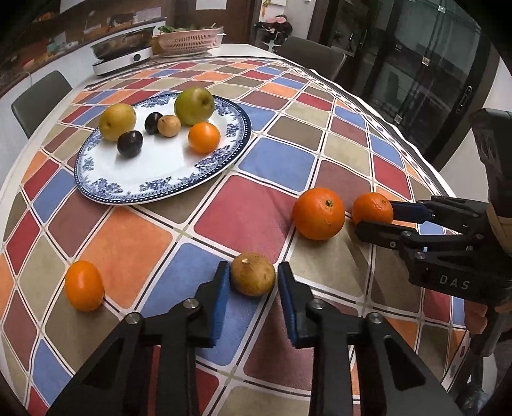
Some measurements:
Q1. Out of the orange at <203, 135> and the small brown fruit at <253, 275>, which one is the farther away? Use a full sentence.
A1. Comparing the orange at <203, 135> with the small brown fruit at <253, 275>, the object at greater depth is the orange.

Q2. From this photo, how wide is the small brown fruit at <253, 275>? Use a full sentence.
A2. The span of the small brown fruit at <253, 275> from edge to edge is 0.026 m.

